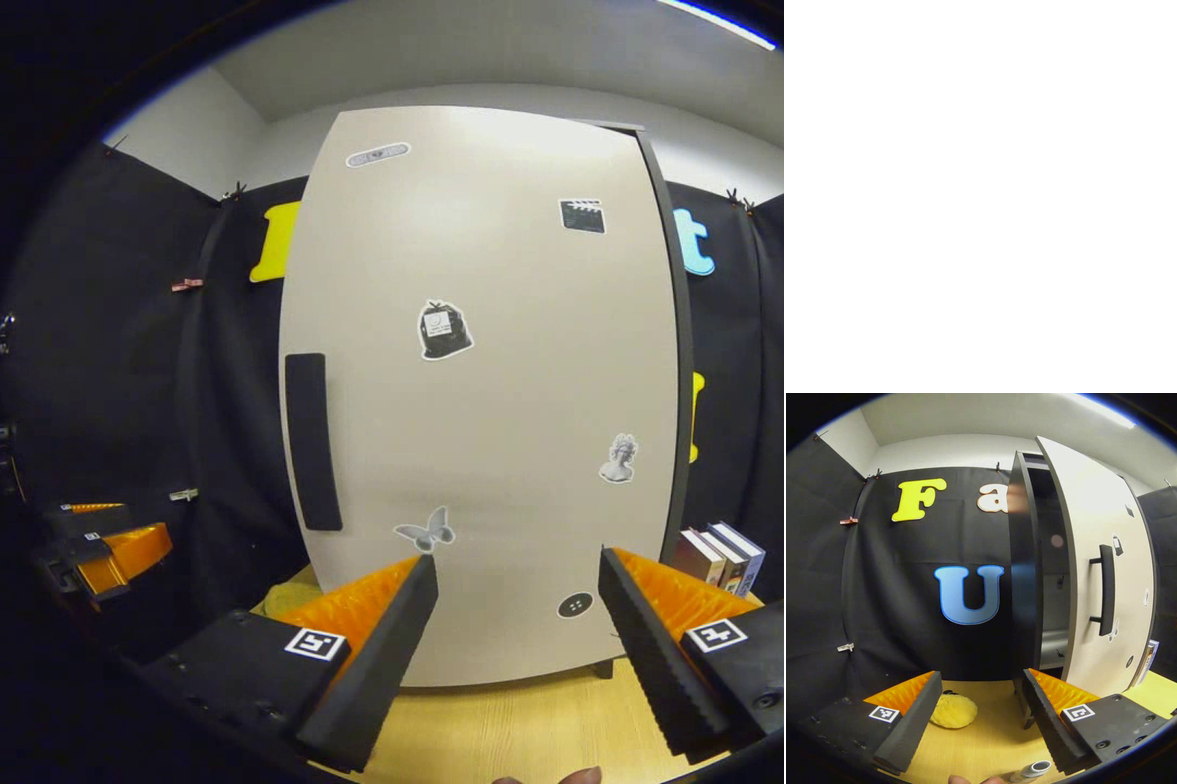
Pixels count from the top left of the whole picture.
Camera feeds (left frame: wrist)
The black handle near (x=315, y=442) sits 28.1cm from the camera.
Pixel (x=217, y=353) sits 94.4cm from the camera.
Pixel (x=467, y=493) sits 27.0cm from the camera.
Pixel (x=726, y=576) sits 25.8cm from the camera.
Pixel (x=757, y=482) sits 51.7cm from the camera.
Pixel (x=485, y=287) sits 26.2cm from the camera.
